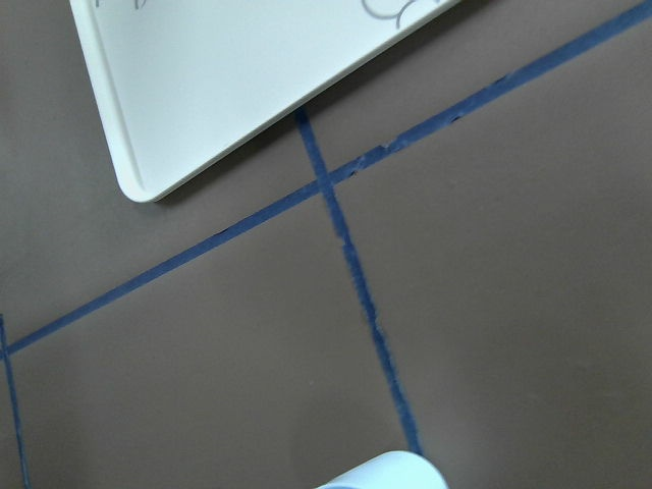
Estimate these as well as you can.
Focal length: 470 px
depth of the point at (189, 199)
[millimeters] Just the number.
391
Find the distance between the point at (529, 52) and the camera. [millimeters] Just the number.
281
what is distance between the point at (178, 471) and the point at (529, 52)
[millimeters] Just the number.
393
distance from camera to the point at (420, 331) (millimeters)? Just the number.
298
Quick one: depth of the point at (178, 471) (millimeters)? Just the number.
376
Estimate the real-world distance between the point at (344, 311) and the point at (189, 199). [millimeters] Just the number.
166
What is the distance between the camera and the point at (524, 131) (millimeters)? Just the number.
279
